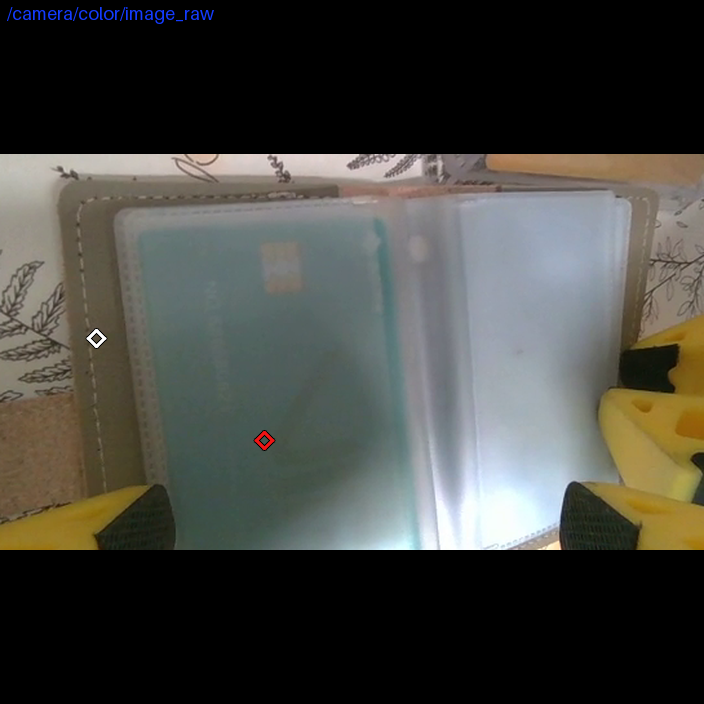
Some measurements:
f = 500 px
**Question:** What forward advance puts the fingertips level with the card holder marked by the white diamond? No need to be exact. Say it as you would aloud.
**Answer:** two centimetres

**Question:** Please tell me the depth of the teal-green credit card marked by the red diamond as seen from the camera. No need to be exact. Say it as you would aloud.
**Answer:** eleven centimetres

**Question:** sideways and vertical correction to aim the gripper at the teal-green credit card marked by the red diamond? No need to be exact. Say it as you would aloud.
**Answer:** two centimetres left, zero centimetres up

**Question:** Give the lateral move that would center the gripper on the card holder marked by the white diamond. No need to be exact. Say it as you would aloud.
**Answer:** five centimetres left

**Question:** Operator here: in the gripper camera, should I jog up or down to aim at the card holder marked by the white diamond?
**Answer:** up

